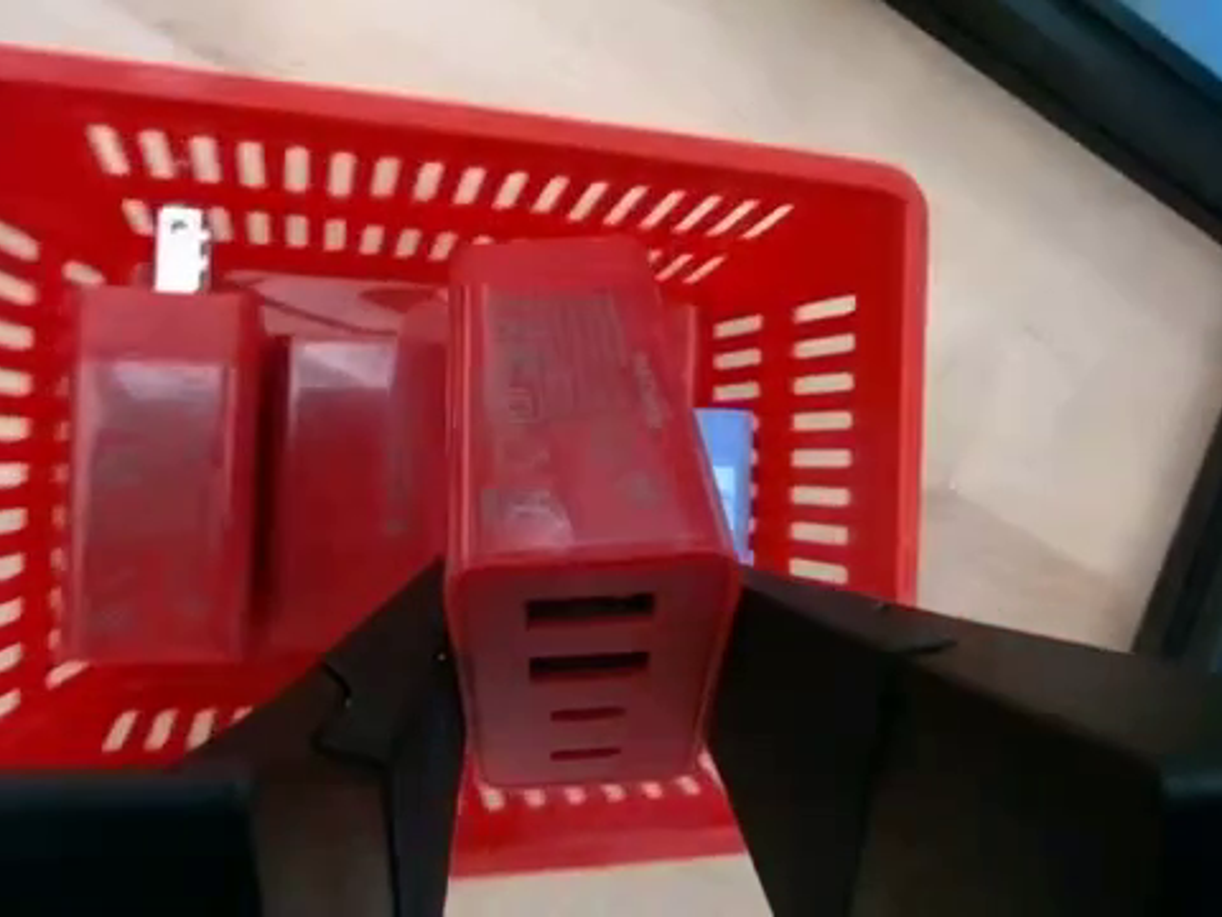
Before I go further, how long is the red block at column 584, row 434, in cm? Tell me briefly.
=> Best guess, 6.8 cm.
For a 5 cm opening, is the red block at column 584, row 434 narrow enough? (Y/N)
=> Y
